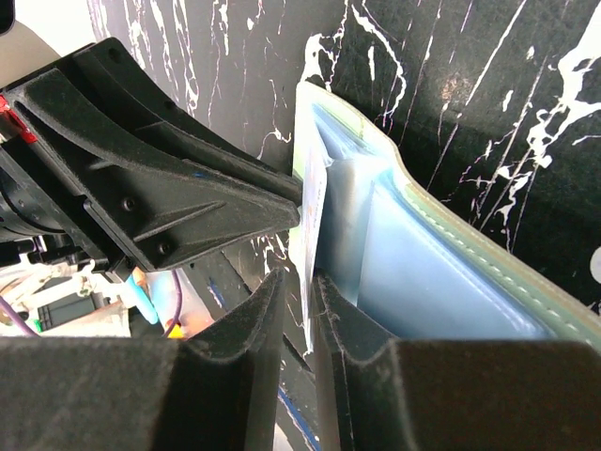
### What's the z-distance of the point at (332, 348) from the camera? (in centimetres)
7.2 cm

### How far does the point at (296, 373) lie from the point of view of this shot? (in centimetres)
28.8 cm

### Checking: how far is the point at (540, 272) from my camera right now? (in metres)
0.104 m

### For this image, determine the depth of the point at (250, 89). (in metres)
0.210 m

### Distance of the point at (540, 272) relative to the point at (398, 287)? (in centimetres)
4.4 cm

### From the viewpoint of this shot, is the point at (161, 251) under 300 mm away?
yes

